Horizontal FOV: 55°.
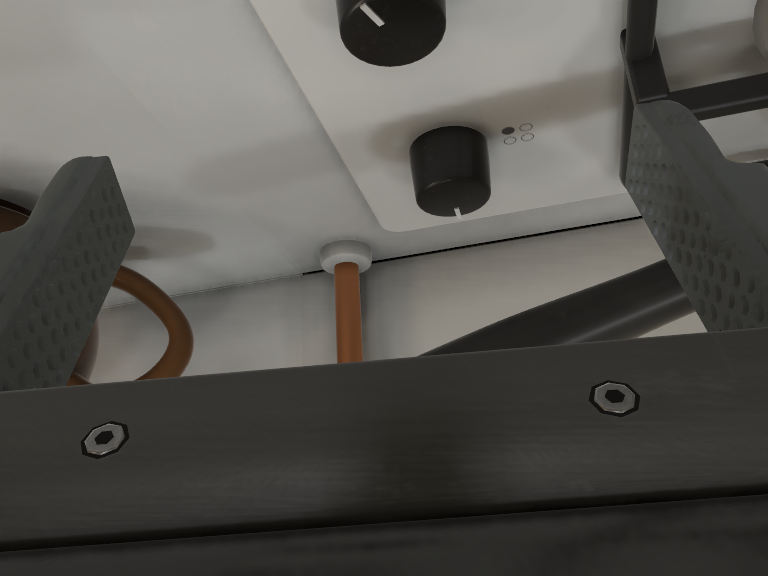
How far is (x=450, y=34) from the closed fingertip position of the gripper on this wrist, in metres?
0.13

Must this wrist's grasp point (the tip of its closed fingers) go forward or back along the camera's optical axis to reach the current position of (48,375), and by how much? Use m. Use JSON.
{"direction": "back", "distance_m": 0.038}

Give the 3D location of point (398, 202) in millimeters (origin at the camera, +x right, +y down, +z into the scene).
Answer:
(8, -44, 383)

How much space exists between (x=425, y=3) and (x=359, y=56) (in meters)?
0.03

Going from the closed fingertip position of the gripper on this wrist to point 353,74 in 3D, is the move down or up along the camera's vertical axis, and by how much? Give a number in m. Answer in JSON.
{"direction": "up", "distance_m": 0.058}

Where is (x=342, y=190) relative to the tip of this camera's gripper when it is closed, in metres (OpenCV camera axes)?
(-0.019, -0.025, 0.219)

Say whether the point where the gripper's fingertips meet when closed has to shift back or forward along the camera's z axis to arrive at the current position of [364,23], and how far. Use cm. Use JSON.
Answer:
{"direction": "forward", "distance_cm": 6.5}

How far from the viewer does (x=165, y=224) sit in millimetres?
403

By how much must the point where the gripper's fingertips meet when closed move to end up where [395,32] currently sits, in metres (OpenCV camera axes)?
(0.006, -0.054, 0.070)

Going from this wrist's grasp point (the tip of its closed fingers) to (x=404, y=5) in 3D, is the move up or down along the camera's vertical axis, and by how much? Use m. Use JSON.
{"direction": "up", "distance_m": 0.059}

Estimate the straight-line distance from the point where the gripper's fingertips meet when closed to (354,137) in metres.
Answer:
0.17

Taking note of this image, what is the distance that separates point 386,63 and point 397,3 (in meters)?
0.03

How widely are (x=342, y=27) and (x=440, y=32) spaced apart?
3.1 cm

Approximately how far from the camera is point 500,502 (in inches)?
2.52

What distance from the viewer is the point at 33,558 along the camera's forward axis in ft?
0.21

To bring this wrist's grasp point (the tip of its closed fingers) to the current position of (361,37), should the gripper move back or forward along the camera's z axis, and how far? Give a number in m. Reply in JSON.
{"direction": "forward", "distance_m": 0.071}

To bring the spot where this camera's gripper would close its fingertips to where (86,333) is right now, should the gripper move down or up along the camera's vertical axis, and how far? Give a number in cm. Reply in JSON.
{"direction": "down", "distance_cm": 3.4}

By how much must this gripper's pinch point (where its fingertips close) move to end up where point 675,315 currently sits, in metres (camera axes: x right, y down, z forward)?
(0.095, 0.034, 0.071)

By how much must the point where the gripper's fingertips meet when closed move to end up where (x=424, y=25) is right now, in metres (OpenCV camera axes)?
(0.015, -0.056, 0.068)

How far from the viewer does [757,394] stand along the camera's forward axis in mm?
70
